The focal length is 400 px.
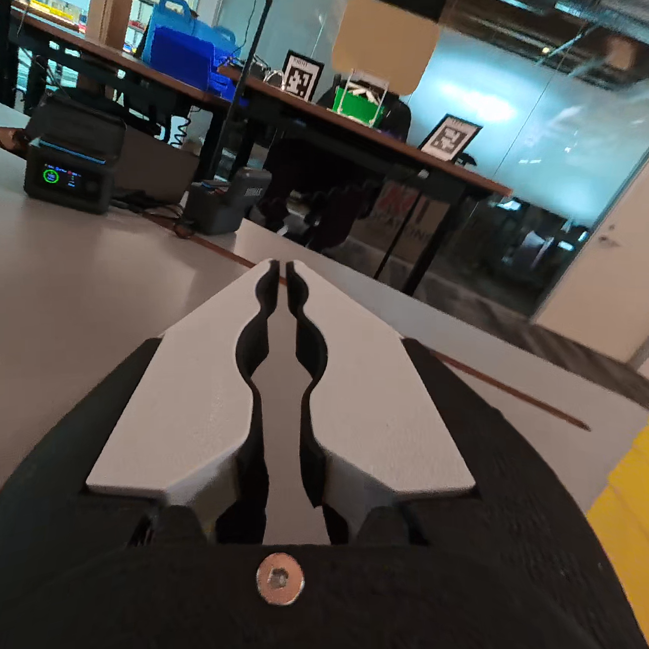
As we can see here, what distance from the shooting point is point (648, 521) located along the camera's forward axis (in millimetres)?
218

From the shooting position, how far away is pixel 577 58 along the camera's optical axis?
10.573 ft

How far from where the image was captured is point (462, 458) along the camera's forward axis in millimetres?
74

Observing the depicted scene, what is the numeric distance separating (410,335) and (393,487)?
0.410 meters

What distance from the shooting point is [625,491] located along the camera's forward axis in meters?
0.236

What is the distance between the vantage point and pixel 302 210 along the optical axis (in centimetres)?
236.7

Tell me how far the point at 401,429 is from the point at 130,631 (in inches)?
1.98

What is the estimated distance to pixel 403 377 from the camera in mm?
89

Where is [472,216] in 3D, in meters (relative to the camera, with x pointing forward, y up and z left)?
(3.836, 1.014, -1.324)

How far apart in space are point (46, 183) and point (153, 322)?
0.205 meters

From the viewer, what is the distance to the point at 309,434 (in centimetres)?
7.5

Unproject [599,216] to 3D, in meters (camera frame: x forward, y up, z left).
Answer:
(3.629, 0.932, -2.274)

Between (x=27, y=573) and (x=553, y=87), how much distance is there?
13.766 feet

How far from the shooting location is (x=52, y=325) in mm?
227

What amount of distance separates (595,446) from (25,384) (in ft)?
1.546

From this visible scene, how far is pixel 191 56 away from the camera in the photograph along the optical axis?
155.2 centimetres

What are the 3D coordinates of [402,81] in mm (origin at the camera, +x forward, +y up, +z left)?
(1442, 880, -268)
